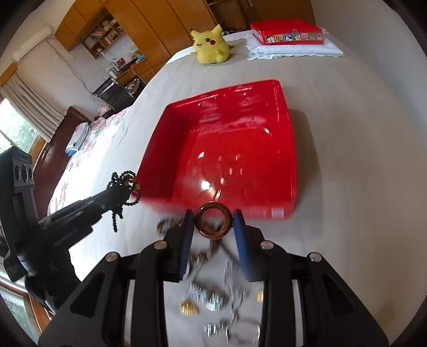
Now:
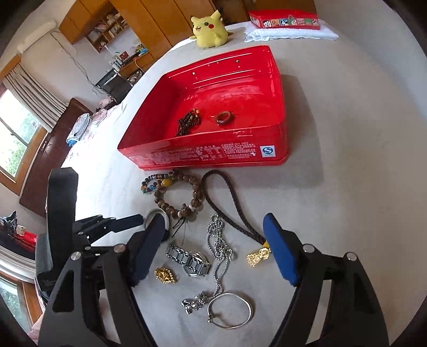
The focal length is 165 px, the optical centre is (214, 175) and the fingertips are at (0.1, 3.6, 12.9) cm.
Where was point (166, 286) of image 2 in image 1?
[190, 316]
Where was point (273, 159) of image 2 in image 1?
[282, 217]
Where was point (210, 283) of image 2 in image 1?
[227, 313]
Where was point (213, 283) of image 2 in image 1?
[230, 313]
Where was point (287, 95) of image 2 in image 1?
[295, 137]
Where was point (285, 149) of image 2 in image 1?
[292, 203]
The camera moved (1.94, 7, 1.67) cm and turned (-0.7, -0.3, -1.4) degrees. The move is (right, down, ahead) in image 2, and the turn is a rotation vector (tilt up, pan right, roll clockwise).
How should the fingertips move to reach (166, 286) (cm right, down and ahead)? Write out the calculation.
In image 1: (190, 316)
Lens distortion: too large to triangulate
Estimated depth ~ 16.6 cm
Right of the camera ~ -6.0 cm
Down from the camera ~ 14.0 cm
From the fingertips = (right, down, depth) - fingertips = (-6.0, 14.0, 16.6) - (0.1, 3.6, 12.9) = (-6.1, 10.4, 3.7) cm
Between the fingers? no
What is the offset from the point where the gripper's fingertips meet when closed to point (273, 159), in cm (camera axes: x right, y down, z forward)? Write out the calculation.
In image 1: (282, 217)
Lens distortion: too large to triangulate
Estimated depth ~ 17.8 cm
Right of the camera ~ 6.8 cm
Down from the camera ~ -1.8 cm
From the fingertips = (right, down, depth) - fingertips = (6.8, -1.8, 17.8) - (0.1, 3.6, 12.9) = (6.7, -5.4, 4.9) cm
Between the fingers? no
